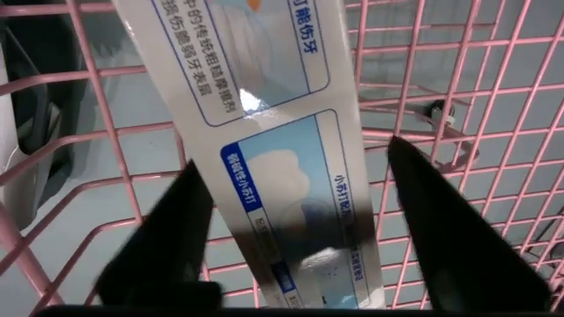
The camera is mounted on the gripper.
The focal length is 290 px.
Tell me the distance from the viewpoint to point [95, 205]. In centimetres, please. Roughly is fine. Leave out the unit. Answer: 89
For the log: distance between point [138, 85] and point [142, 110], in centimetres? Roughly is fine. Leave out the unit. Answer: 7
Where along the depth axis is point [140, 160], counting from the camera, in centimetres? Roughly is fine. Leave out the unit. Answer: 83
Answer this for the image: point [138, 85] closer to the camera than point [79, 296]? Answer: Yes.
Point [97, 171] — depth, in centimetres? Roughly is fine. Leave out the unit. Answer: 85
What's the range from the camera to point [142, 110], in centimetres? Roughly is fine. Leave out the unit. Answer: 77
What's the 3D distance point [140, 160] to point [163, 155], in centimetres? Roughly is fine. Leave out the unit. Answer: 7
